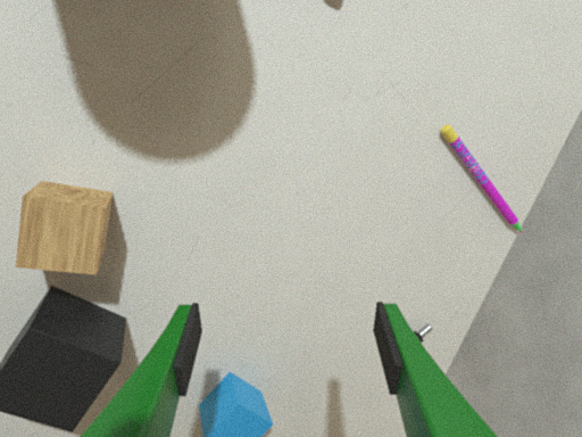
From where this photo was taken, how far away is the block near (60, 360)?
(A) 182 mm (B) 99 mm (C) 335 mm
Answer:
(A) 182 mm
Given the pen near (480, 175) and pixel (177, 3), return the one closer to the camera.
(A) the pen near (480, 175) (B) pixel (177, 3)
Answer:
(B) pixel (177, 3)
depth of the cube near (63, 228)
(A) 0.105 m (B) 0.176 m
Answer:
(B) 0.176 m
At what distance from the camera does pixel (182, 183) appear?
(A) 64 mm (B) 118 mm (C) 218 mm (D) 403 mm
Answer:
(C) 218 mm
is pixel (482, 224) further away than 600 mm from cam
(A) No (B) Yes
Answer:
(A) No
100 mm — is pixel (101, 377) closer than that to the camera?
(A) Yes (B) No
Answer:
(B) No
